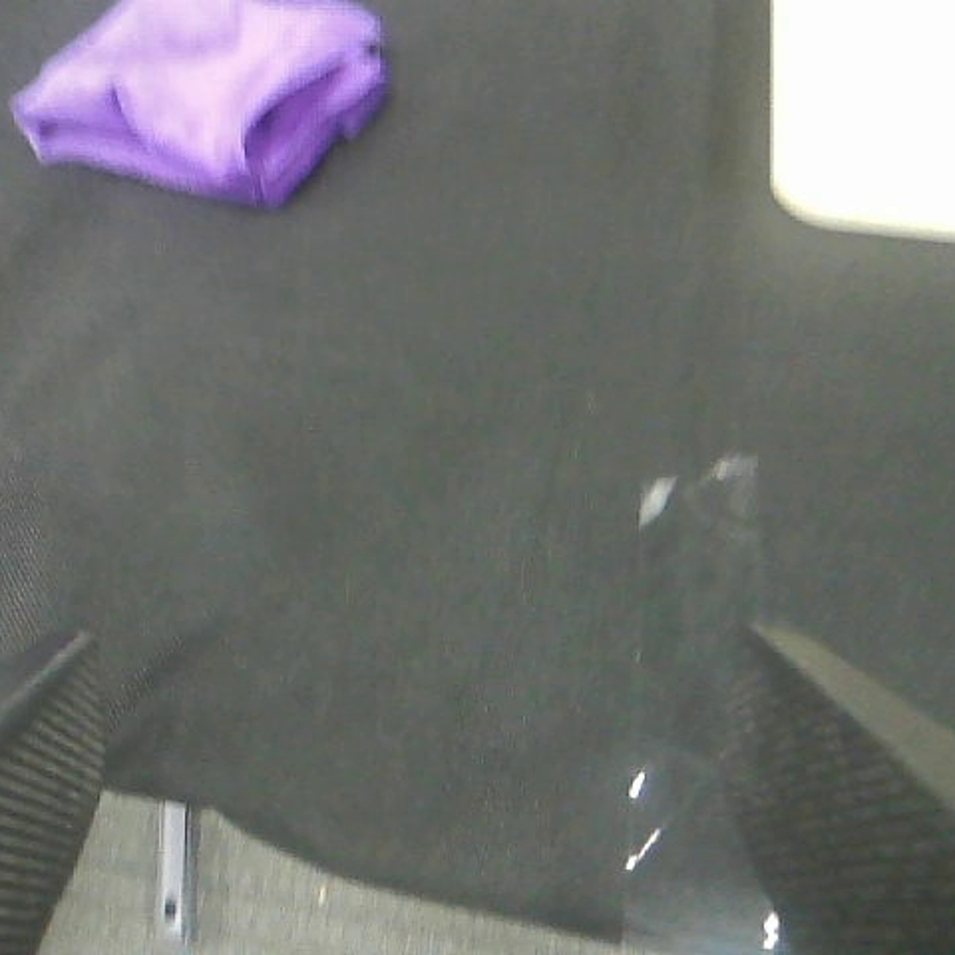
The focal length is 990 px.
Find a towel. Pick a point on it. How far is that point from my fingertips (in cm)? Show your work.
Where the fingertips would meet: pixel (410, 701), depth ≈ 12.0 cm
Towel: pixel (211, 90), depth ≈ 51.2 cm
Ahead = object depth - fingertip depth = 51.2 - 12.0 = 39.2 cm
Right of the fingertips ≈ -10.1 cm
Down from the fingertips ≈ -21.2 cm
Total distance = sqrt(ahead^2 + right^2 + down^2) = sqrt(39.2^2 + (-10.1)^2 + (-21.2)^2) = 45.7 cm
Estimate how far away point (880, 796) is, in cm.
8.7
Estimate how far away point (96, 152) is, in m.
0.531
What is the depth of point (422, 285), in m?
0.478
